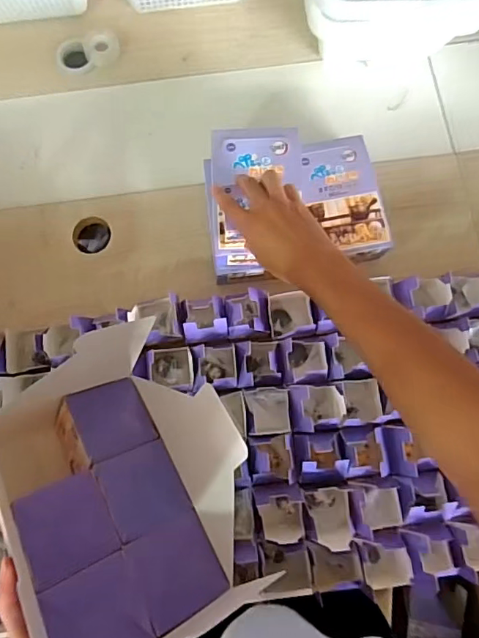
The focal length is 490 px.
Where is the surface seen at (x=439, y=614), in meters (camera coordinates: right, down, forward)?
(0.451, 0.667, 1.206)

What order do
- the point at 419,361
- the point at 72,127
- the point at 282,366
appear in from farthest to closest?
the point at 72,127 → the point at 282,366 → the point at 419,361

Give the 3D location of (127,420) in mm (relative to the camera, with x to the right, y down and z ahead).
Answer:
(-92, 82, 407)

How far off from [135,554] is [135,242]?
0.51m

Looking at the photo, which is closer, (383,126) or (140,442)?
(140,442)

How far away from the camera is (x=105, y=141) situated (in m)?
0.78

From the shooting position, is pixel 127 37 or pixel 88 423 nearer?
pixel 88 423

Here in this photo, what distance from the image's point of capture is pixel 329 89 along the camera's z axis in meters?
0.81

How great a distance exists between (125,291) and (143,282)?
3.0 cm

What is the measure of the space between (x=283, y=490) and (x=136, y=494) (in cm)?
29.4

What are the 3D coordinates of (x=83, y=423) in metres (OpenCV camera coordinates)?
(-0.123, 0.081, 0.389)

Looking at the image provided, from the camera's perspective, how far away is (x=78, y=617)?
0.32m

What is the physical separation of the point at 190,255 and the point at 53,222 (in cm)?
23.3

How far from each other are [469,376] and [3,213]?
708 millimetres

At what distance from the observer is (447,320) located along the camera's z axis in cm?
67.8

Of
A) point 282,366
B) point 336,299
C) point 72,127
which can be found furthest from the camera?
point 72,127

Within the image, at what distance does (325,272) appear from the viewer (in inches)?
17.64

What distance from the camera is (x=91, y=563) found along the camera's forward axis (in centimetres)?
33.8

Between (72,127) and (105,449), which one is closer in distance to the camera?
(105,449)

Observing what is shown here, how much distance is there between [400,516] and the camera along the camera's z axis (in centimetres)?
64.6

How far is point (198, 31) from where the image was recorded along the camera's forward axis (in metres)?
0.82

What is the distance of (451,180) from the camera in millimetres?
804

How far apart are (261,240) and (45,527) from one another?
1.060 feet
